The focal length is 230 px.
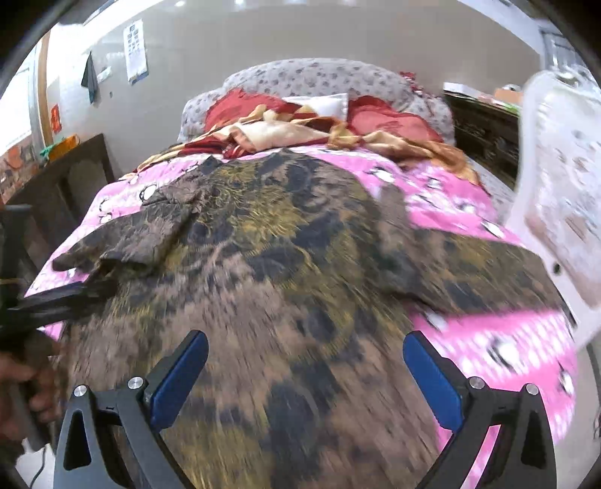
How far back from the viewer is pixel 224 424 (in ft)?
0.440

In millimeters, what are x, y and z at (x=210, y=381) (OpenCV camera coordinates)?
(-74, 93, 160)

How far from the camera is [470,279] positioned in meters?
0.242

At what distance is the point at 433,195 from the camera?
43.3 centimetres

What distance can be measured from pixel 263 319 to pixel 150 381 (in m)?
0.141

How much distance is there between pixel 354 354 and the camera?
0.578ft

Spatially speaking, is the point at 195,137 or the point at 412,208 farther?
the point at 195,137

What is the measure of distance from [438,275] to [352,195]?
0.155 metres

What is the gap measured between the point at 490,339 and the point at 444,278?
0.099 m

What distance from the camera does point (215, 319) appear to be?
0.204m

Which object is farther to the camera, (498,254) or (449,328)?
(498,254)

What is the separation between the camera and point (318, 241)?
26.5 cm

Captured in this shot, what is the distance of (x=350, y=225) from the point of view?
276 mm

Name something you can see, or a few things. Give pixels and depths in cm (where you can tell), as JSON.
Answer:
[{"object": "grey flowered pillow", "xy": [319, 77], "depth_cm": 76.0}, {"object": "white patterned panel", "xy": [564, 181]}, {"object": "shirt", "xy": [282, 245], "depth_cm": 26.3}, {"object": "dark cabinet", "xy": [485, 132]}]

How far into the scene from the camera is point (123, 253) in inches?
10.03

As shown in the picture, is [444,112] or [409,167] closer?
[409,167]

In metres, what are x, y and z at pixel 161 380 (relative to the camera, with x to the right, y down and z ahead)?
(-0.051, 0.041, 0.065)

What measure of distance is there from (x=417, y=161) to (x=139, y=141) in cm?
169.0
